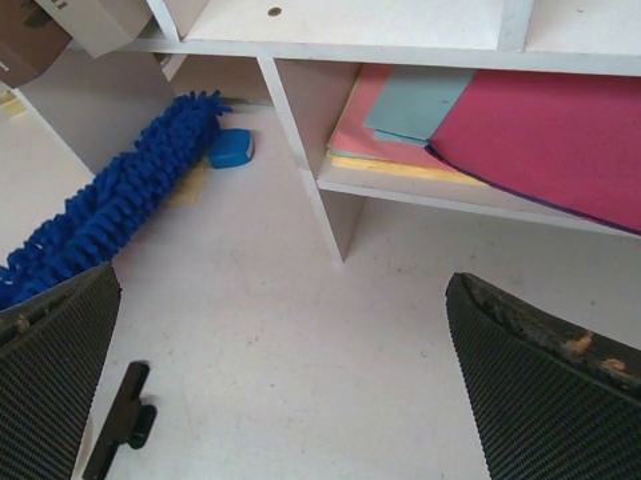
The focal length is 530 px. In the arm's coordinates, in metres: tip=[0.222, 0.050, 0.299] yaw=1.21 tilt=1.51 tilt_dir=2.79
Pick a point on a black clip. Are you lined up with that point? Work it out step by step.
Black clip: pixel (130, 420)
Where the gripper would land if lowered straight down: (386, 477)
Error right in the image: about -0.204 m
Error up in the image: about 0.048 m
Image right, in the arm's axes = (cos(yaw), sin(yaw)) = (cos(1.21), sin(1.21)) = (0.353, 0.936)
Image up, in the arm's axes = (-sin(yaw), cos(yaw)) = (-0.936, 0.353)
Move = error right * image right + error up * image up = -0.204 * (0.353, 0.936) + 0.048 * (-0.936, 0.353) = (-0.117, -0.174) m
New position = tip + move = (0.222, 0.050) + (-0.117, -0.174) = (0.105, -0.124) m
Length of the move = sqrt((-0.117)^2 + (-0.174)^2) = 0.210 m
Lined up (within 0.02 m)? 0.210 >= 0.02, so no
